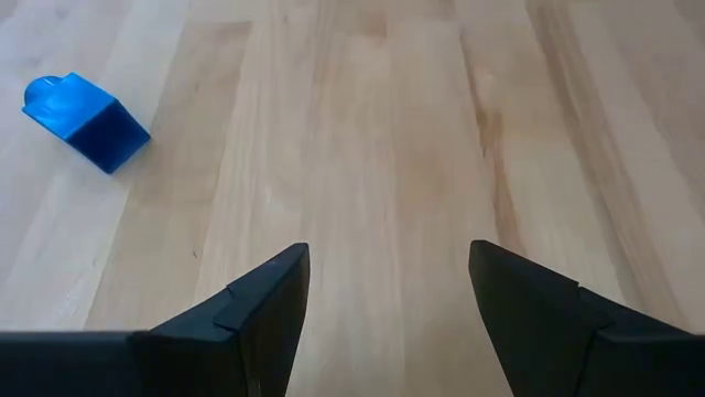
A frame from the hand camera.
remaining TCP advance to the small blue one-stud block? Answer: ~3.3 inches
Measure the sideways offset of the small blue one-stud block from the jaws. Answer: 5.9 inches left
